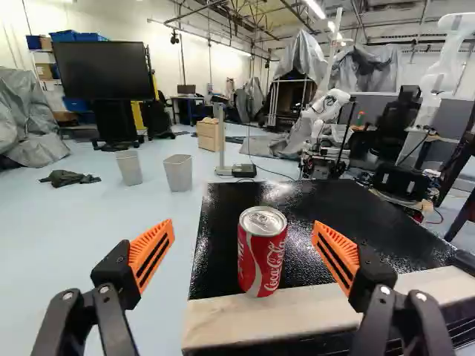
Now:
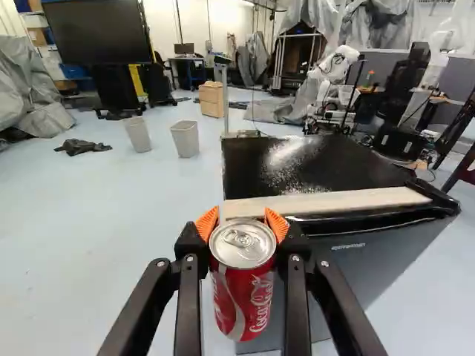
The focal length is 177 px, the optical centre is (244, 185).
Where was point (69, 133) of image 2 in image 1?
[60, 163]
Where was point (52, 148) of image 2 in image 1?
[37, 179]
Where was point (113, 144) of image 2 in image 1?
[103, 177]
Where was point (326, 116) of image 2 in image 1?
[322, 153]
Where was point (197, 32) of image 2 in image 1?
[199, 76]
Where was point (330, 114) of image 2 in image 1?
[325, 151]
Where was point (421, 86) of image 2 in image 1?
[416, 126]
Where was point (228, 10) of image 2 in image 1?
[228, 59]
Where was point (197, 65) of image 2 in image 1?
[197, 103]
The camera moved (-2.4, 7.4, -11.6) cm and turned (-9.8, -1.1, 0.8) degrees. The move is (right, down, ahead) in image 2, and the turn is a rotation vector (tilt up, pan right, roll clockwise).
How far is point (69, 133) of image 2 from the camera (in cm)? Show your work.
Same point in image 1: (60, 163)
Lens distortion: small
Without the rotation = (60, 163) rotated by (9.8, 1.1, -0.8) degrees = (60, 135)
Disparity in x = 60 - 69 = -9 px, too small to triangulate
Depth by eye ≈ 297.4 cm
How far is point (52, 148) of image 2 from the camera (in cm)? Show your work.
Same point in image 1: (37, 179)
Lens distortion: too large to triangulate
Depth by eye ≈ 245.5 cm
